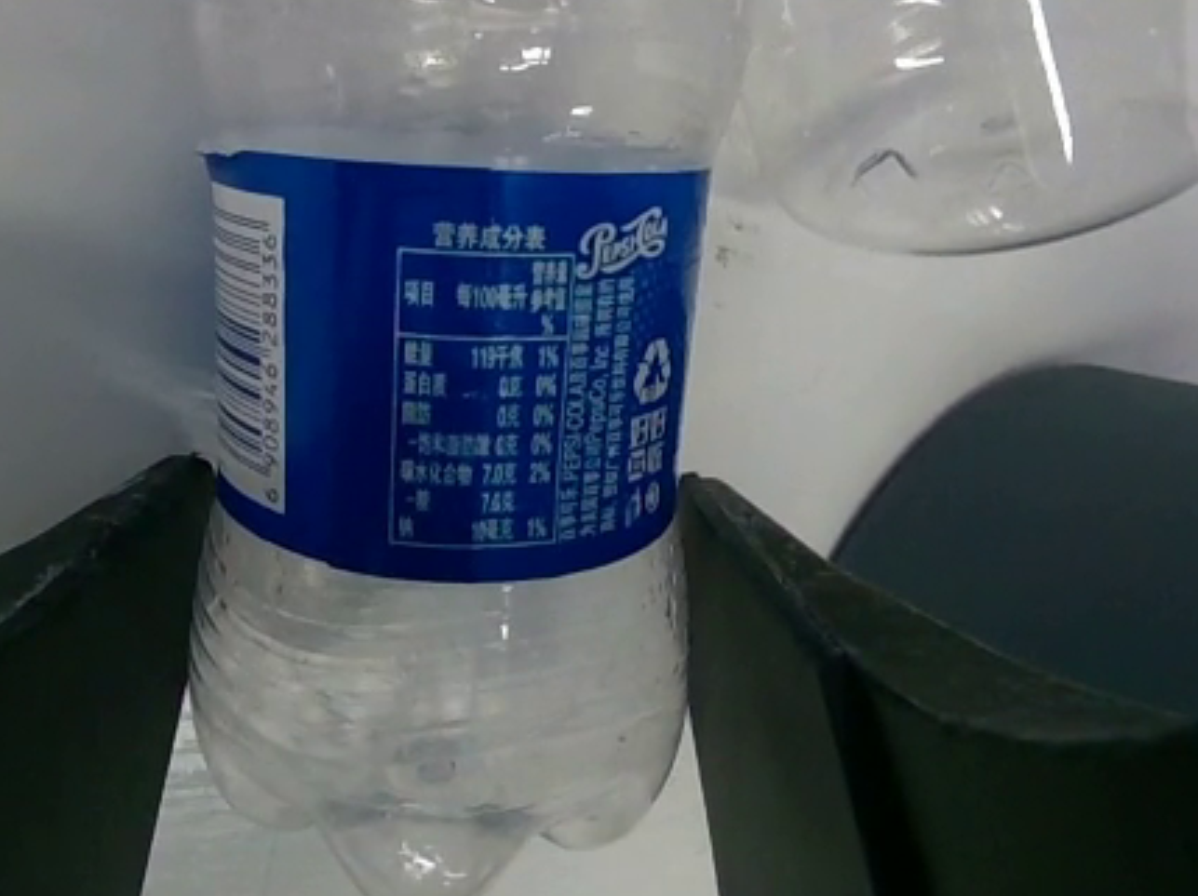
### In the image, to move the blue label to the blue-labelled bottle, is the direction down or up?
Up

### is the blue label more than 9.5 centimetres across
No

